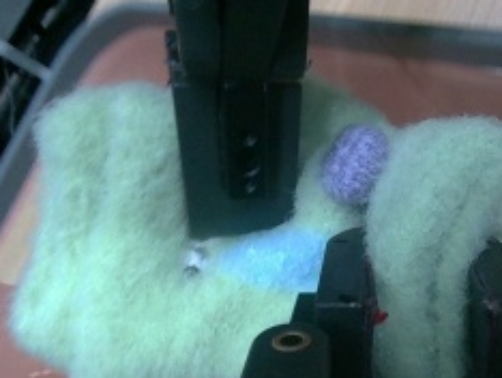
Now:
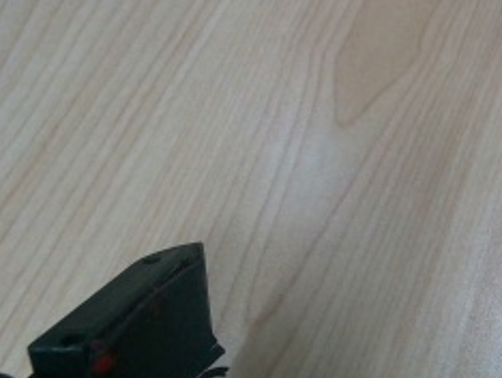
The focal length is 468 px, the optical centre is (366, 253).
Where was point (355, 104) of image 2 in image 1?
out of view
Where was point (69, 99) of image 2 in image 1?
out of view
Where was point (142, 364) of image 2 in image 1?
on the gripper
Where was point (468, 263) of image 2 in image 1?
out of view
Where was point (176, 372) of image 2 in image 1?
on the gripper
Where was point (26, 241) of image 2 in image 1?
out of view
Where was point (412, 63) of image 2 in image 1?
out of view
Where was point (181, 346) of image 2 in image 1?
on the gripper
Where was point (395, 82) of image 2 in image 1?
out of view
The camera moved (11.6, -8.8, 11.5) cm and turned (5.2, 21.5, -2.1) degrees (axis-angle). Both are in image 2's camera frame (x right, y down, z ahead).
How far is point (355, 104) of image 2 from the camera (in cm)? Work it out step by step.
Same point in image 1: out of view, so can't triangulate
Depth by eye ≈ 13.1 cm
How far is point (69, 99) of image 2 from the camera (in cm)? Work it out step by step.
Same point in image 1: out of view, so can't triangulate
Depth by eye ≈ 13.8 cm
